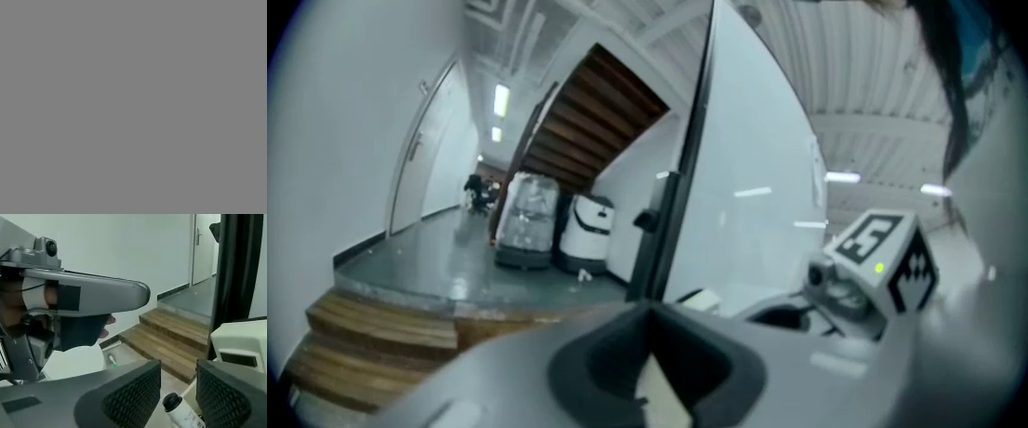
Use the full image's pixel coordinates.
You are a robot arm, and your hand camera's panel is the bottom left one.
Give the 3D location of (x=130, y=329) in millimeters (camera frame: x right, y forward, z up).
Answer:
(-37, 1878, -103)

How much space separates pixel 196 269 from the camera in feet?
8.052

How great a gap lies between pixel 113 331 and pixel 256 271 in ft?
5.801

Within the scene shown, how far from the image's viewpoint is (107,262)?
4.665 ft

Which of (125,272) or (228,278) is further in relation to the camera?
(125,272)

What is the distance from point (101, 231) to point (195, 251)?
6.123 ft

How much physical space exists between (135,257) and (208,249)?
200.6 cm

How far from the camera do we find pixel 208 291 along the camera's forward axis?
2.279m

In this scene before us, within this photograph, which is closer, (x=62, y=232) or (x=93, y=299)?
(x=93, y=299)

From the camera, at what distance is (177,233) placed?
1833mm

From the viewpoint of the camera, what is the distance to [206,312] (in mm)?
1610

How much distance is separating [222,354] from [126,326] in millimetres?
1791

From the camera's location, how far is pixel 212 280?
280.3cm

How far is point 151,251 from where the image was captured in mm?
1688

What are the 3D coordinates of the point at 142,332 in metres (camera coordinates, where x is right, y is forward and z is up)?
(0.111, 1.767, -0.144)

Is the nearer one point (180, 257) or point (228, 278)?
point (228, 278)

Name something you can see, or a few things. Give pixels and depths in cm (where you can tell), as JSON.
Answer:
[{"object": "black upright post", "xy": [235, 237], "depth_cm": 8.9}, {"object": "marker", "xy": [189, 419]}]

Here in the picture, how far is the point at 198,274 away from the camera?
8.393ft
